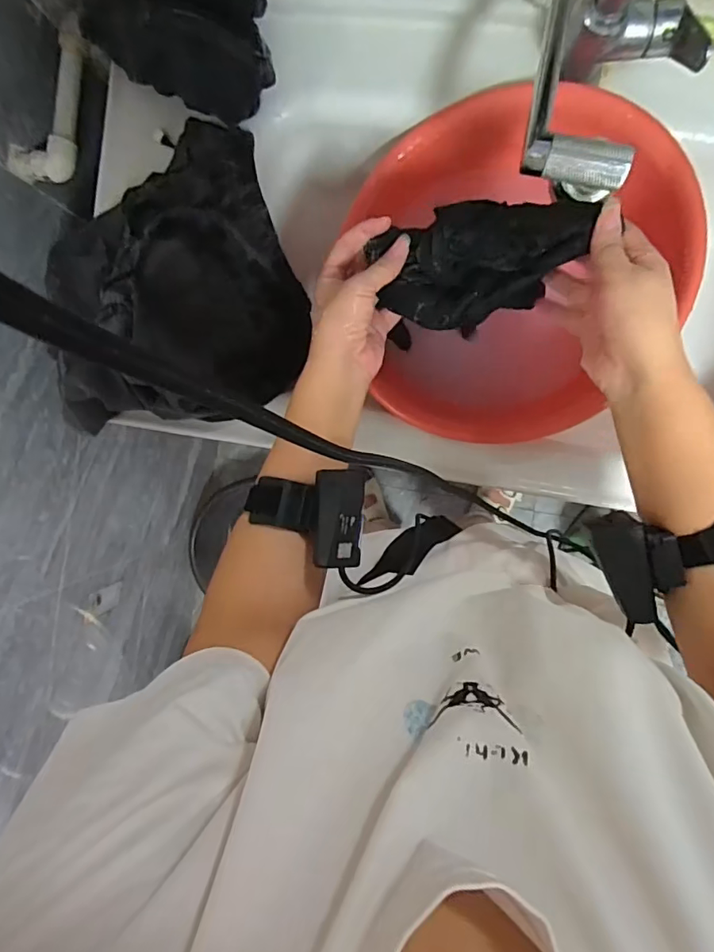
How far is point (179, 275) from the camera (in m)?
0.530
